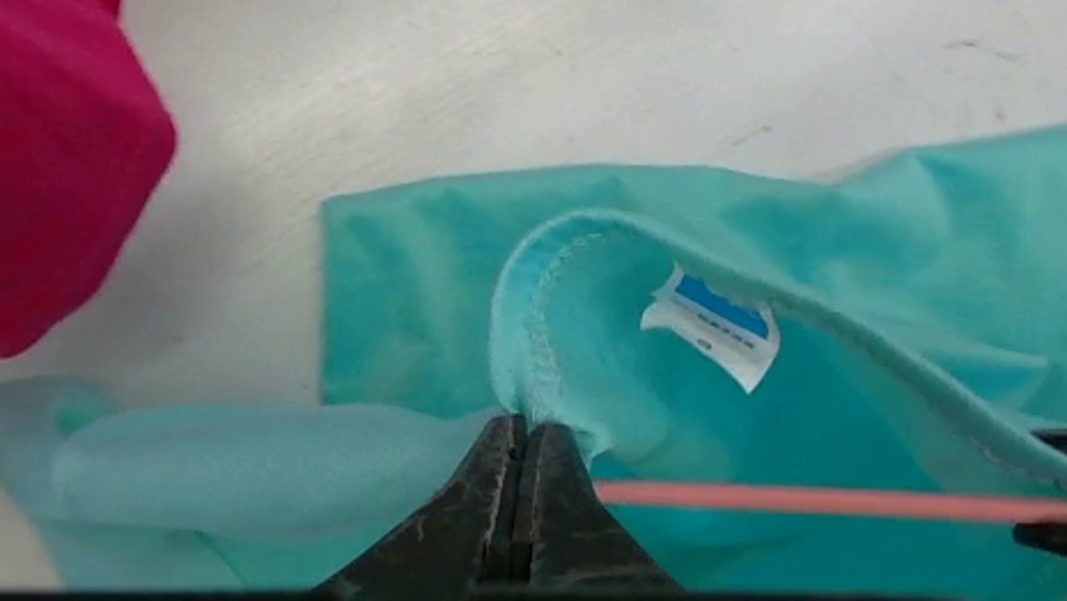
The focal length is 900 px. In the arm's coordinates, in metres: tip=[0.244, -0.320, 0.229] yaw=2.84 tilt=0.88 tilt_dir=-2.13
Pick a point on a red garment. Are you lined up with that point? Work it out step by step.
Red garment: at (10, 122)
Going straight down, the gripper lands at: (397, 359)
Gap right in the image ≈ -0.084 m
Gap up in the image ≈ 0.052 m
Image right, in the arm's axes = (cos(yaw), sin(yaw)) = (cos(2.84), sin(2.84)) = (-0.955, 0.297)
Image up, in the arm's axes = (-sin(yaw), cos(yaw)) = (-0.297, -0.955)
Move = gap right × image right + gap up × image up = -0.084 × (-0.955, 0.297) + 0.052 × (-0.297, -0.955) = (0.065, -0.075) m
New position = tip + move = (0.244, -0.320) + (0.065, -0.075) = (0.309, -0.395) m
Length of the move = √(0.065² + (-0.075)²) = 0.099 m
Lined up (within 0.02 m)? 0.099 ≥ 0.02, so no
